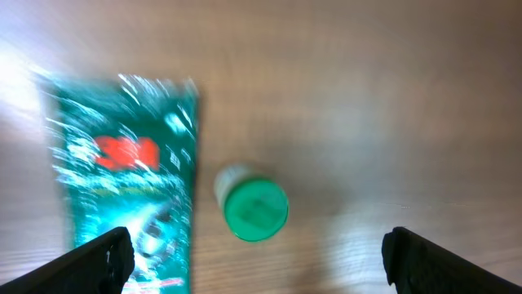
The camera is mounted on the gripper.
<question>Does nudging the green cap near x=256, y=203 toward the left edge of the picture mean closing in on the green packet near x=122, y=122 sideways?</question>
<answer>yes</answer>
<question>For a person standing opposite the camera and facing it, which side of the green packet near x=122, y=122 is the green cap near x=256, y=203 on from their point of view, left or right?</question>
<answer>left</answer>
<question>Which side of the photo, top or bottom, should a crop start from so that the green packet near x=122, y=122 disappears before the green cap near x=256, y=203?</question>
<answer>top</answer>
